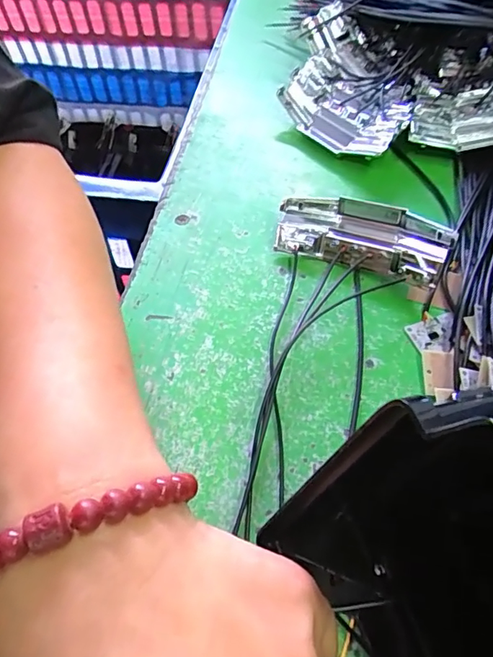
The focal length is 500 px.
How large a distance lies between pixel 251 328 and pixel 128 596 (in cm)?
16.6

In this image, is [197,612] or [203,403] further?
[203,403]

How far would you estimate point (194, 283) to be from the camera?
29.3 cm

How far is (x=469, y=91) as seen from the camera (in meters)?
0.342

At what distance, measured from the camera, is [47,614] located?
4.69 inches

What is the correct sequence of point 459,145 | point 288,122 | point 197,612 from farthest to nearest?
point 288,122
point 459,145
point 197,612

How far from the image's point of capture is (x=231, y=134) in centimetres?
37.9

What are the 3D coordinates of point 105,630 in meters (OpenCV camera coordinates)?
(-0.034, 0.073, 0.120)

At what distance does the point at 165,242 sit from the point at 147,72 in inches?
30.39

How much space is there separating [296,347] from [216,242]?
0.093 m

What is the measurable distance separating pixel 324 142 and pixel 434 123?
7.6 centimetres

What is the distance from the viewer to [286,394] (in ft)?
0.815

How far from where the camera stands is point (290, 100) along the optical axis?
14.70 inches

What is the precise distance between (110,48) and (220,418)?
910mm

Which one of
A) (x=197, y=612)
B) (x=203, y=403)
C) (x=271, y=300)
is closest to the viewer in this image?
(x=197, y=612)

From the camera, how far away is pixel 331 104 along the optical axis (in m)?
0.367

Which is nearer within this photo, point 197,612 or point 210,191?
point 197,612

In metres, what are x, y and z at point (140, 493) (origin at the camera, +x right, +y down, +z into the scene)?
(-0.029, 0.045, 0.136)

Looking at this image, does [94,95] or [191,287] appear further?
[94,95]

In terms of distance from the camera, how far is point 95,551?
0.127m

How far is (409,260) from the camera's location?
27.0cm

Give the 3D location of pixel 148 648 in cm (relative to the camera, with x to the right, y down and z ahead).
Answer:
(-2.4, 7.8, 12.0)

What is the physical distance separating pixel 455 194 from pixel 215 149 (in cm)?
17.4
